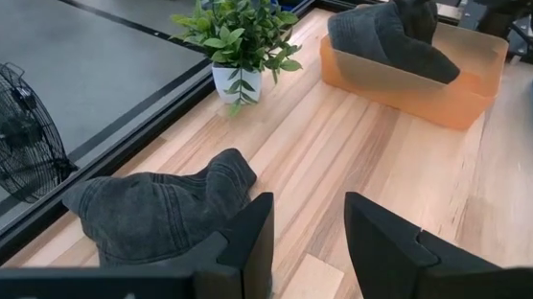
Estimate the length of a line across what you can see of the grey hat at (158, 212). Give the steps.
Physical span ~ 15.9 cm
Opposite edges: (83, 229), (247, 193)
Span in pixels = sqrt((247 - 83)**2 + (229 - 193)**2) = 168 px
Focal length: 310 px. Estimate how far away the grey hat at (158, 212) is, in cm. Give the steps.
Distance from the camera = focal length * physical span / span in pixels = 310 * 15.9 / 168 = 29.3 cm
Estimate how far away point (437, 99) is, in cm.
42.1
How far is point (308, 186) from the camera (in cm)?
37.3
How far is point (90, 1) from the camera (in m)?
2.713
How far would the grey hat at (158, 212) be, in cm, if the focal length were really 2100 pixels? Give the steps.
Distance from the camera = focal length * physical span / span in pixels = 2100 * 15.9 / 168 = 198.8 cm
